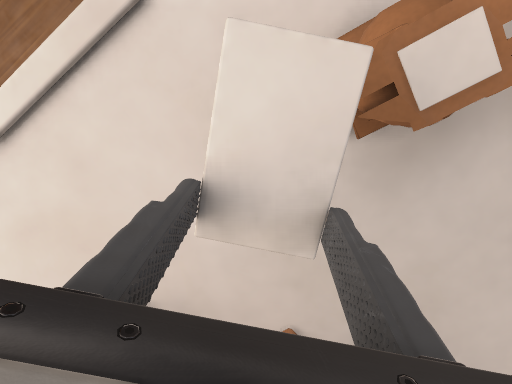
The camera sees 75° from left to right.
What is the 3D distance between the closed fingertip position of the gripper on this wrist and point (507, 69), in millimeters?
222

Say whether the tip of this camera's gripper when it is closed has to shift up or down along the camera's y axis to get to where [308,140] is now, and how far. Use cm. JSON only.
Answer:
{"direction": "up", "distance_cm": 4.2}

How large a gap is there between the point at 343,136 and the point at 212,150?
0.249 ft

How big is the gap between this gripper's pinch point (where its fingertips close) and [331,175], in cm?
4.8

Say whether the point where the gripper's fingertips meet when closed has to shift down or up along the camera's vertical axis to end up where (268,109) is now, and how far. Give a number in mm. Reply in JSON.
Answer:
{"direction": "up", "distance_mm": 58}

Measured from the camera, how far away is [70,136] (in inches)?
16.37

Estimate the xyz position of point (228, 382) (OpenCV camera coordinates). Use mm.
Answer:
(-5, 35, 61)

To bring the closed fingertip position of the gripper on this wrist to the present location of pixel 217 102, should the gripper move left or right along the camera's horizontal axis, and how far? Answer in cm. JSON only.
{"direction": "left", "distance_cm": 2.6}

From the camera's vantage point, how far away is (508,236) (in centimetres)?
43.4

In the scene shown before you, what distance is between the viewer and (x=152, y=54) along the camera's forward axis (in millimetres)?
382

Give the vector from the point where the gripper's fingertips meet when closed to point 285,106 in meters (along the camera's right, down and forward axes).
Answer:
(0.013, -0.060, -0.022)

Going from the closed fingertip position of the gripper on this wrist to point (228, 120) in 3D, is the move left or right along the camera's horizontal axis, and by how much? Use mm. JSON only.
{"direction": "left", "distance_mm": 20}

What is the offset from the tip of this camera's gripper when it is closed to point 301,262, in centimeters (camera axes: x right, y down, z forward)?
(5.9, 8.5, 25.0)

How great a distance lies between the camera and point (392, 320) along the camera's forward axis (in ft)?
0.352

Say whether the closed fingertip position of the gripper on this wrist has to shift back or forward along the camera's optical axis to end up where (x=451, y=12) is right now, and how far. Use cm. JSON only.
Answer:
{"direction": "forward", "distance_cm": 3.7}

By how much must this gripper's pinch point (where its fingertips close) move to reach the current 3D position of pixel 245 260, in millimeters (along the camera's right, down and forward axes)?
(-18, 83, 253)

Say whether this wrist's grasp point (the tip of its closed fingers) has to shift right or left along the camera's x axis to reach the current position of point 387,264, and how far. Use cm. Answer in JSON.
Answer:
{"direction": "right", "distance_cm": 5.3}

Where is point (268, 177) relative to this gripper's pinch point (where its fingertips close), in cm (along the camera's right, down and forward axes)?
(0.4, -2.1, -0.9)

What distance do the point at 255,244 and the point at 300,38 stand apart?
0.123m

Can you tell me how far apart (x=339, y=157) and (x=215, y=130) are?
0.074 metres
